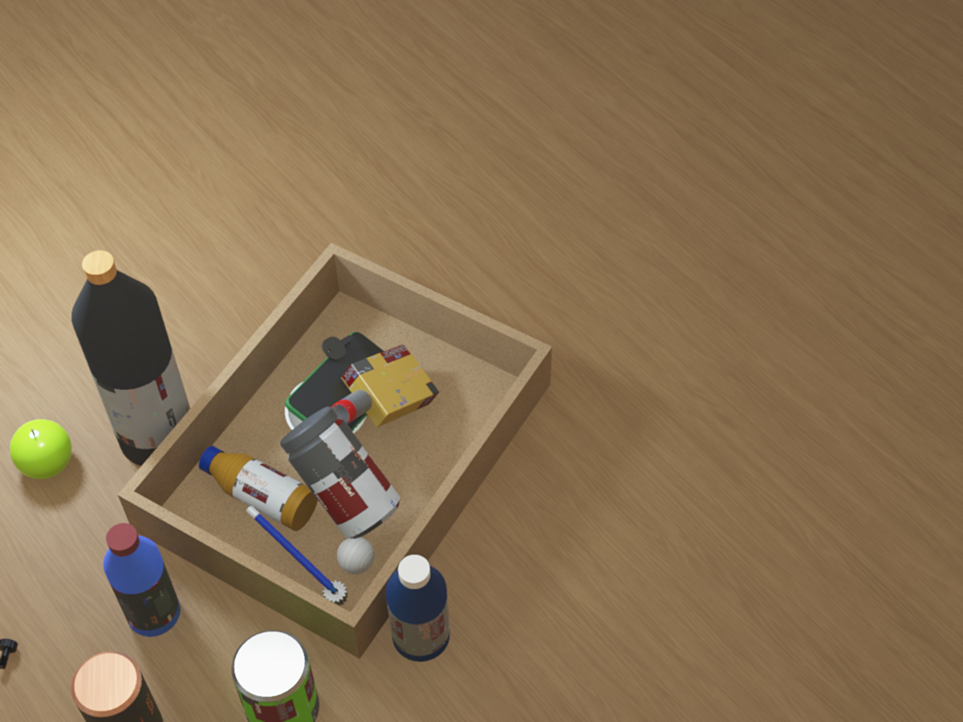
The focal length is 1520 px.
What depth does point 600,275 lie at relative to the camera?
1864 mm

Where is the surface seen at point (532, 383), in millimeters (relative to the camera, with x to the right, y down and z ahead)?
(57, 26, 1704)

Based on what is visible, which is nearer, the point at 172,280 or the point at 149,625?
the point at 149,625

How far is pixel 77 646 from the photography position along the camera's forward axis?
1587 mm

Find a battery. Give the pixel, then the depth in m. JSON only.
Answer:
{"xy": [352, 406], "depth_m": 1.649}

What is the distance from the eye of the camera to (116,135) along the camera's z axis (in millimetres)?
2013

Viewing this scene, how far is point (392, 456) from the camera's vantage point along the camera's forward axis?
1.71 metres

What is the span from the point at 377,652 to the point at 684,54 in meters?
0.96

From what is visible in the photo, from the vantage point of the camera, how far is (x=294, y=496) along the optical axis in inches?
64.12

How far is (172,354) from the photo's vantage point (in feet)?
5.31

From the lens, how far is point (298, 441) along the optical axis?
1568mm

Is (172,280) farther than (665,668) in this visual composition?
Yes

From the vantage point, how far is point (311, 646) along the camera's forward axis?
1584 mm

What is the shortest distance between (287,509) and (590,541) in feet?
1.08

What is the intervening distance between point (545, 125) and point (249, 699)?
0.90m

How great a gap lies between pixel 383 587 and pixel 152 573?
9.06 inches

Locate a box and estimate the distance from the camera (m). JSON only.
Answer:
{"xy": [391, 384], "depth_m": 1.703}

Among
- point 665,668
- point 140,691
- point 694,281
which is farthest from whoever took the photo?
point 694,281

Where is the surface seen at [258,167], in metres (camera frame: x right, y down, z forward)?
(-0.289, -0.251, 1.976)
